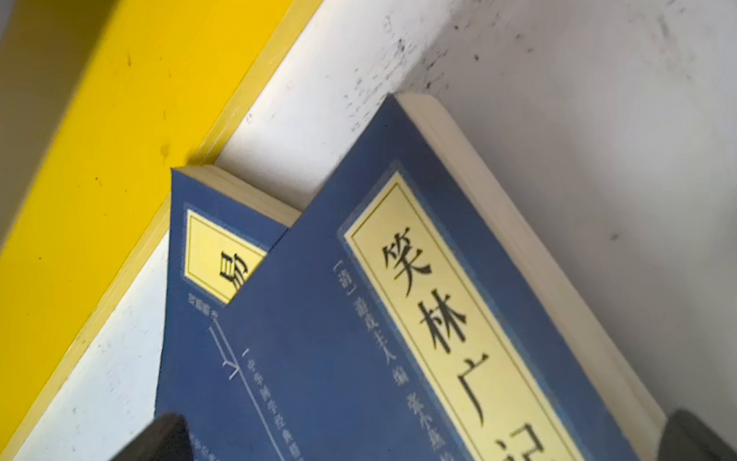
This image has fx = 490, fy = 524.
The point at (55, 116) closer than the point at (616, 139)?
No.
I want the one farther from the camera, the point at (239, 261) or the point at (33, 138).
The point at (33, 138) is further away.
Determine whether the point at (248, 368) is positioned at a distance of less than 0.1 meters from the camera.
No.
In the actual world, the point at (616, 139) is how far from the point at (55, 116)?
Around 0.313 meters.
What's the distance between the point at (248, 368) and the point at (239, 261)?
Close to 0.038 meters.
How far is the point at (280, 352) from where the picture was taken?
Maybe 0.184 meters.
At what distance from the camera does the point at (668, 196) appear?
The camera is 0.122 meters from the point at (668, 196).
